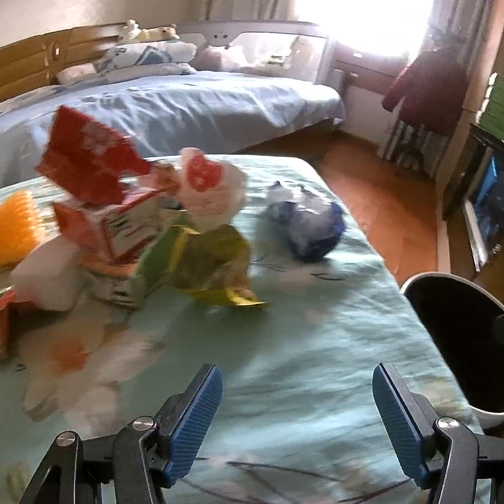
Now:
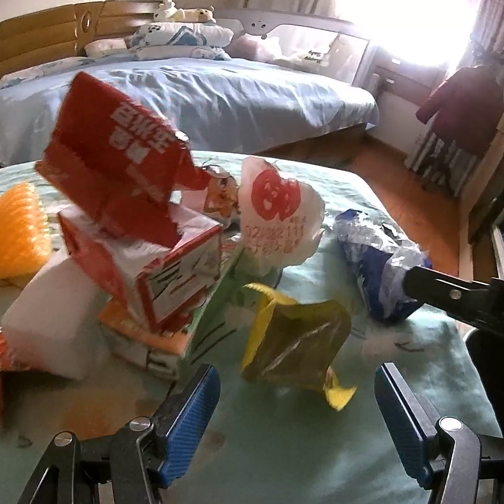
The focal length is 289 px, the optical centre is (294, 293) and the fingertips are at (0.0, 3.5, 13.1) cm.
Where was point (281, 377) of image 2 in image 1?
[207, 293]
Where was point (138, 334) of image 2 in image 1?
[104, 268]
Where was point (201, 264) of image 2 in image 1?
[146, 218]
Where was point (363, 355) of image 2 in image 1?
[280, 282]
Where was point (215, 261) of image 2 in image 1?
[156, 217]
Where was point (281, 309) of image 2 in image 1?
[200, 242]
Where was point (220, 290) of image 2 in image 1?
[163, 239]
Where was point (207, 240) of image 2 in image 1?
[147, 199]
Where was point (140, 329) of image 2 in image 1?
[105, 265]
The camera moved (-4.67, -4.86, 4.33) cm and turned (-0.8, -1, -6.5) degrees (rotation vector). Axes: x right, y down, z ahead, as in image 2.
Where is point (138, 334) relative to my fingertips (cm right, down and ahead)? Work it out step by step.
In image 1: (104, 268)
Lens distortion: too large to triangulate
Depth by eye ≈ 11.1 cm
Right of the camera ≈ -6.7 cm
Down from the camera ≈ 1.8 cm
Offset = (right, down, depth) - fingertips = (-6.7, 1.8, 11.1) - (0.0, 3.5, 13.1) = (-6.7, -1.7, -2.0) cm
Is that point where the fingertips would close? no
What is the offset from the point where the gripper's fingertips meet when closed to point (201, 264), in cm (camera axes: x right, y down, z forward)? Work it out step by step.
In image 1: (146, 218)
Lens distortion: too large to triangulate
Depth by eye ≈ 12.1 cm
Right of the camera ≈ -4.1 cm
Down from the camera ≈ -1.3 cm
Offset = (right, down, depth) - fingertips = (-4.1, -1.3, 12.1) - (0.0, 3.5, 13.1) = (-4.1, -4.8, -1.0) cm
Is that point where the fingertips would close? no
